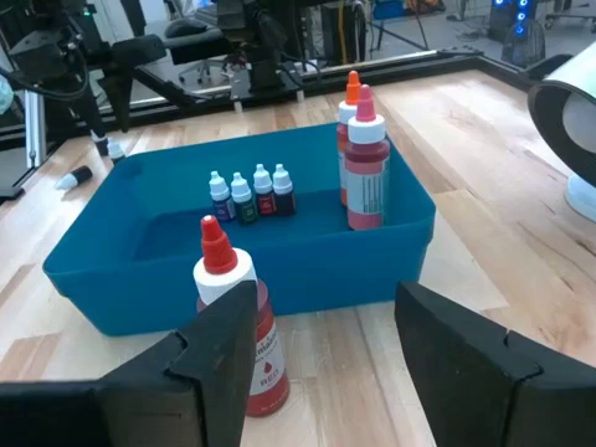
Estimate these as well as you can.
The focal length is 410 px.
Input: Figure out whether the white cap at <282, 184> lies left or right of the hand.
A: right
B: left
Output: B
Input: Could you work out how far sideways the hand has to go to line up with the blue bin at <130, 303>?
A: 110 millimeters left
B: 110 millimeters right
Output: A
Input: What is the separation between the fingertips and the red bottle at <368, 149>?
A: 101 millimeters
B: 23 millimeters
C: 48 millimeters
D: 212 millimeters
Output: D
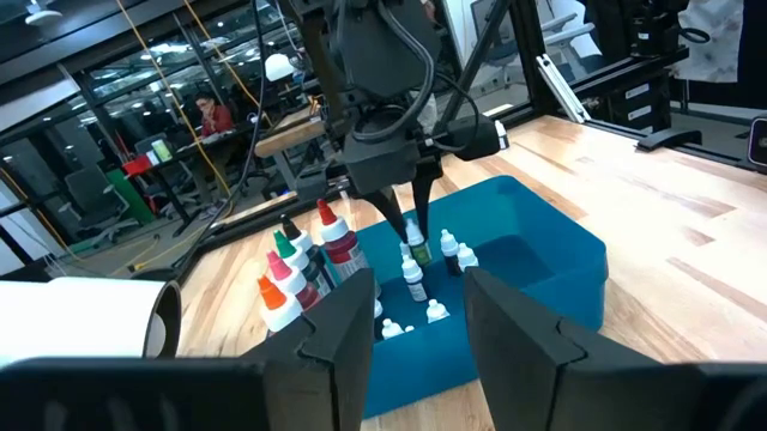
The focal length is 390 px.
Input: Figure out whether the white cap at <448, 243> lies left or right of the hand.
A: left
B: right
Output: B
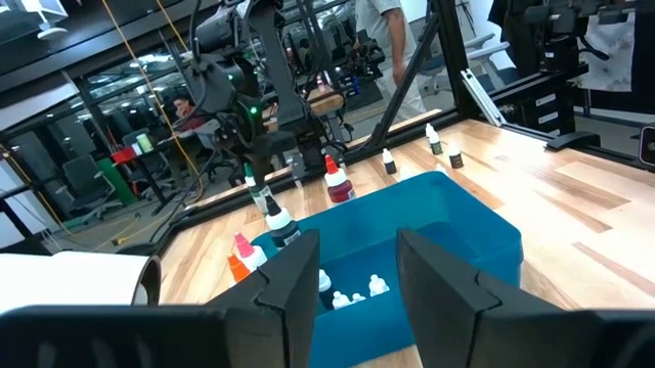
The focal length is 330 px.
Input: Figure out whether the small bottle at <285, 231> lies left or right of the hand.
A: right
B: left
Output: B
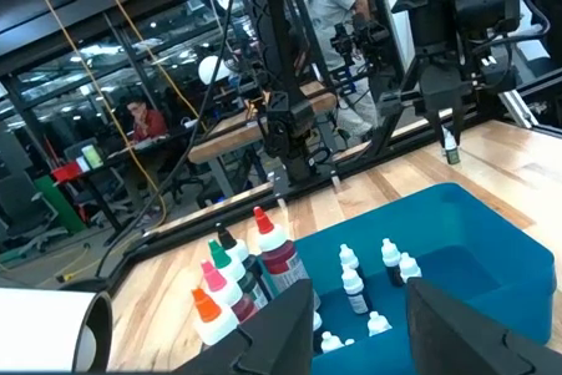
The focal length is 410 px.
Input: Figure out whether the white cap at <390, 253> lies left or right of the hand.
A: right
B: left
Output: A
